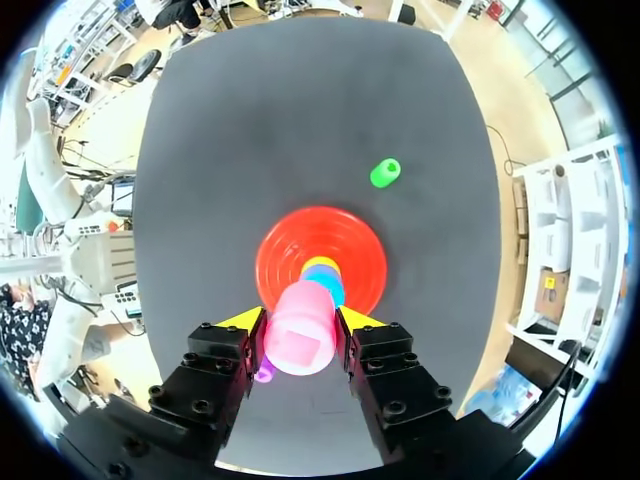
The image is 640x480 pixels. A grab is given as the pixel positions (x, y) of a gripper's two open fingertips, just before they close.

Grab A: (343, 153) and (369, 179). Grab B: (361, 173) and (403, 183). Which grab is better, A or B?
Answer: B

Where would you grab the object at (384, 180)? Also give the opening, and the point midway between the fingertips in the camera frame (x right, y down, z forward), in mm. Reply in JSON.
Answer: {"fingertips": [[370, 162], [396, 188]], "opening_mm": 46, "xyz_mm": [95, -74, 248]}

